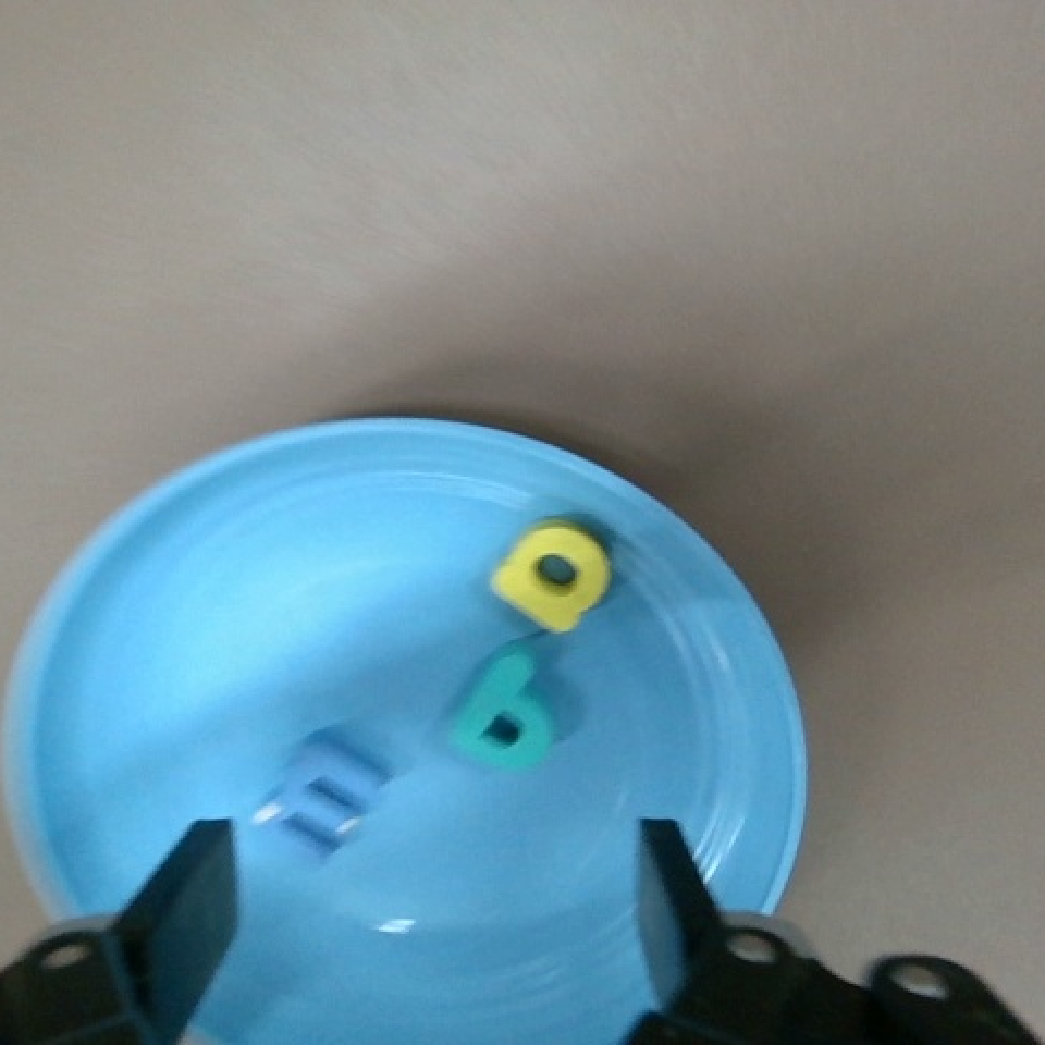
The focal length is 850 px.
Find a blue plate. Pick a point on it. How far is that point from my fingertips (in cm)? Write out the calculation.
Where the fingertips would meet: pixel (437, 851), depth ~ 16.4 cm
Blue plate: pixel (288, 604), depth ~ 21.1 cm
Forward = object depth - fingertip depth = 21.1 - 16.4 = 4.7 cm
Right of the fingertips ~ -4.0 cm
Down from the fingertips ~ -4.4 cm
Distance = sqrt(forward**2 + right**2 + down**2) = sqrt(4.7**2 + (-4.0)**2 + (-4.4)**2) = 7.6 cm
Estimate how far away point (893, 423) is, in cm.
20.7
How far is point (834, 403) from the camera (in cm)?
20.5
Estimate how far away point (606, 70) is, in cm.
18.5
